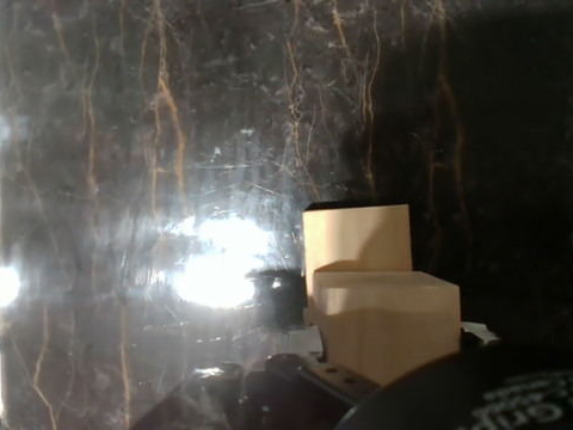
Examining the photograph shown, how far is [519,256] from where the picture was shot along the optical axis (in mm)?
287

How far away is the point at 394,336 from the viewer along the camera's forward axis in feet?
0.575

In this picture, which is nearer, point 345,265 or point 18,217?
point 345,265

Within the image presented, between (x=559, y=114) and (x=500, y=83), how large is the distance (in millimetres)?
35

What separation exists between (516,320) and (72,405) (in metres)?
0.239

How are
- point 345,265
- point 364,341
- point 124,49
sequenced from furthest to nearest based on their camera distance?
point 124,49
point 345,265
point 364,341

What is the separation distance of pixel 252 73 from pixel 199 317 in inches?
5.19

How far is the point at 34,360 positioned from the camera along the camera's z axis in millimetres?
287

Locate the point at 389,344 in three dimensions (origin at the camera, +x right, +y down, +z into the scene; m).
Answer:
(0.033, 0.042, 0.175)

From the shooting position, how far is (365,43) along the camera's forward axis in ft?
0.937

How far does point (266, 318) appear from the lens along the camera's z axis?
28.7 cm

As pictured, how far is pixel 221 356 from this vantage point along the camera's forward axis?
28.7 cm

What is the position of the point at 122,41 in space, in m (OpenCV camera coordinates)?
(-0.086, -0.091, 0.285)

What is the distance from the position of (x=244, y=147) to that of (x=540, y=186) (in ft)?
0.518

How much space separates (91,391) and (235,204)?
0.125 m

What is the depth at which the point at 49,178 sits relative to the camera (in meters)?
0.286

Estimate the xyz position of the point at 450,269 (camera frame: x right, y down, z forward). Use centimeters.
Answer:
(8.7, 2.9, 28.7)

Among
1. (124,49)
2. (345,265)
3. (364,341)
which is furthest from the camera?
(124,49)

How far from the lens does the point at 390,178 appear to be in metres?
0.286

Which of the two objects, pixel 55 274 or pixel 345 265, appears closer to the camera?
pixel 345 265

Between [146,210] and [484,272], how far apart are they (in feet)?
0.597

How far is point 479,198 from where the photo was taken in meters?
0.286

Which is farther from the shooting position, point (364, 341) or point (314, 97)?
point (314, 97)
